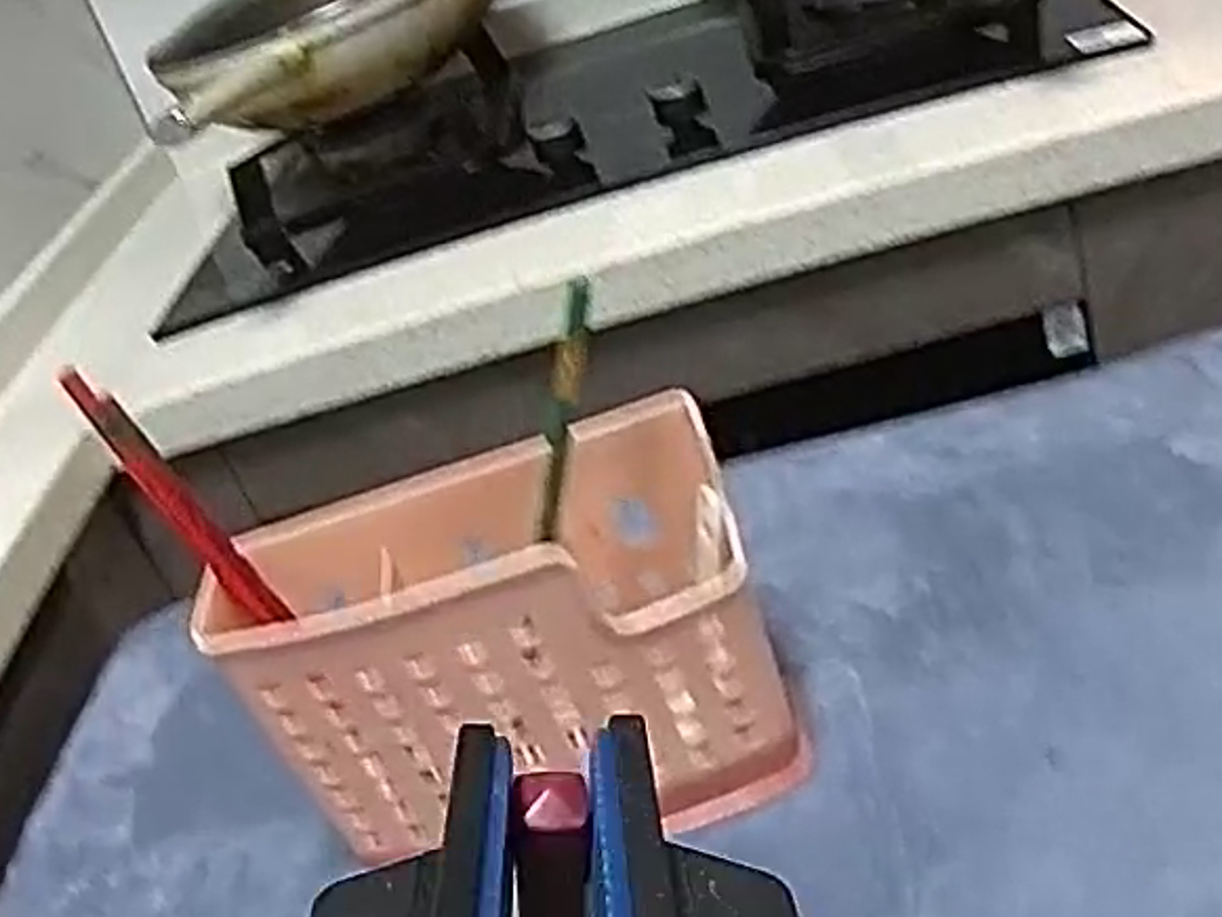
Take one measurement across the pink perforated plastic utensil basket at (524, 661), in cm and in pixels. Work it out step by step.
Physical size ≈ 18.2 cm
Opposite edges: (274, 748), (754, 584)
Size in the image = √((754 − 274)² + (748 − 584)²) = 507 px
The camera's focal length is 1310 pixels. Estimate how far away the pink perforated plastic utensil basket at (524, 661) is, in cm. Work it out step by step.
Depth = focal length × physical size ÷ size in the image = 1310 × 18.2 ÷ 507 = 47.0 cm
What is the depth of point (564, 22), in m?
1.268
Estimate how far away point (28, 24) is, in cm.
117.1
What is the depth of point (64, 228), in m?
1.162
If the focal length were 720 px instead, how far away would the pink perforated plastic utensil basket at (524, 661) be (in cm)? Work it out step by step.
Depth = focal length × physical size ÷ size in the image = 720 × 18.2 ÷ 507 = 25.8 cm
